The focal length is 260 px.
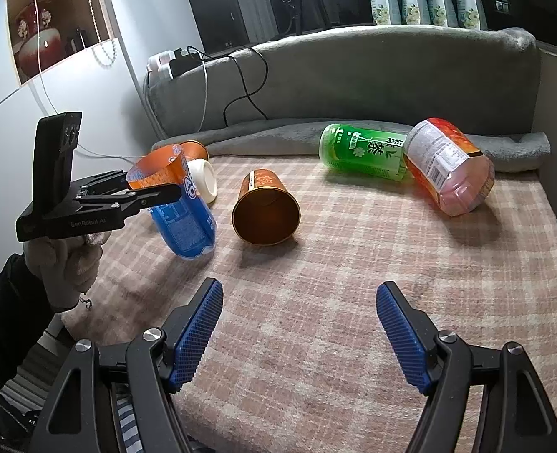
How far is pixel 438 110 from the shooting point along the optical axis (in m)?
0.310

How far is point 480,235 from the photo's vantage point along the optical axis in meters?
0.210

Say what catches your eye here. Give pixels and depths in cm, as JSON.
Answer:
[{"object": "plaid bed", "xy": [359, 287], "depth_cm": 21.9}]

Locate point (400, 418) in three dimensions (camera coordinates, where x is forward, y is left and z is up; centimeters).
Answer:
(12.5, -8.0, -13.3)

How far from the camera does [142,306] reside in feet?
0.882

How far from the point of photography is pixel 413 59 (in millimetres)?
276

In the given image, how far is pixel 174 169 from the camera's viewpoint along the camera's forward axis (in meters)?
0.227

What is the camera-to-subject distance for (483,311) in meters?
0.155

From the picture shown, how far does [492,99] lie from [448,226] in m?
0.231

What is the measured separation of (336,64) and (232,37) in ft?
2.967

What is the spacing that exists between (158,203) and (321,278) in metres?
0.167

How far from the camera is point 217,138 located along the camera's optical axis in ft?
1.680

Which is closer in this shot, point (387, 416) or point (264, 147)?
point (387, 416)

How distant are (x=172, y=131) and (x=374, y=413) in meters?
0.709

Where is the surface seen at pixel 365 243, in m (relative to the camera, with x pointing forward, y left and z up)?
(0.256, -0.090, -0.017)

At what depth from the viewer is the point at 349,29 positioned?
0.995 ft

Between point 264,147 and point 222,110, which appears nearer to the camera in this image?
point 264,147

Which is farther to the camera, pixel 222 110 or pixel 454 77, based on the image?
pixel 222 110
